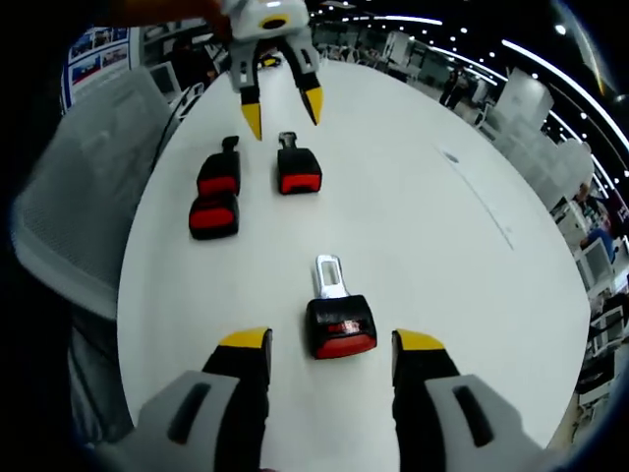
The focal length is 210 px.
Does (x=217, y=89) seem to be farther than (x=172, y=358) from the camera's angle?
Yes

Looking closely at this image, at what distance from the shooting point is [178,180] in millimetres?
234

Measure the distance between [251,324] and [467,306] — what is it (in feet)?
0.770

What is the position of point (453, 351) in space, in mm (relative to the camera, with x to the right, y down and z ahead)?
(138, 116, 162)

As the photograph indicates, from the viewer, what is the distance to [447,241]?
0.804 ft

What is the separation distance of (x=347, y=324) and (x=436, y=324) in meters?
0.110

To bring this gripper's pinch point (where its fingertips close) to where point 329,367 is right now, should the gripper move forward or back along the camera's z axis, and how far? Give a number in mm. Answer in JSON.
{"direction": "forward", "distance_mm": 21}

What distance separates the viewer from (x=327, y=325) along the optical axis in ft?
0.455

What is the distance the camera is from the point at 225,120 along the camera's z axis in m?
0.344

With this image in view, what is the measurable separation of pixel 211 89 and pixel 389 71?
5226 mm

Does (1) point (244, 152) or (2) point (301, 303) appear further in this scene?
(1) point (244, 152)

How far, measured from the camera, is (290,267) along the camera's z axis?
0.191m

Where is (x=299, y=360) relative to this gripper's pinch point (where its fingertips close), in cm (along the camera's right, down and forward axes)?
(-2.1, 3.4, 2.1)

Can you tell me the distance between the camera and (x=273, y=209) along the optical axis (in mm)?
227

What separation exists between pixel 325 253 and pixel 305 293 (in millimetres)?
47

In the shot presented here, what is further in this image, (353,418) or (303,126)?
(303,126)

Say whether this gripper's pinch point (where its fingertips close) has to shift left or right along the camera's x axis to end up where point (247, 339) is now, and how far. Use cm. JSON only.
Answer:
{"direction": "left", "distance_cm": 3.9}

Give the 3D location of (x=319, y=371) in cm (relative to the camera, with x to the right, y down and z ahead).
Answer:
(-0.1, 10.4, 14.3)

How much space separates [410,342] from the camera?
0.089m

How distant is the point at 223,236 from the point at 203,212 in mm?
35

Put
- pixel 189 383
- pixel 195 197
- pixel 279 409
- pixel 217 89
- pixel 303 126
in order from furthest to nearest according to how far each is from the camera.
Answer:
1. pixel 217 89
2. pixel 303 126
3. pixel 195 197
4. pixel 279 409
5. pixel 189 383

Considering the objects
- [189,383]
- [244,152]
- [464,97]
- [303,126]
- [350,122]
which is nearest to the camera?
[189,383]

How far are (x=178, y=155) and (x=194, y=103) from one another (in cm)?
69.1

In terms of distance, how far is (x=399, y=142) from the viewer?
0.387 m

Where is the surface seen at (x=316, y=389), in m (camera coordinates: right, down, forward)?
(-0.003, 0.118, 0.134)

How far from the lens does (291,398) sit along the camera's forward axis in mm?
127

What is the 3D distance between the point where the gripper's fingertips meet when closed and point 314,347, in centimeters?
2.3
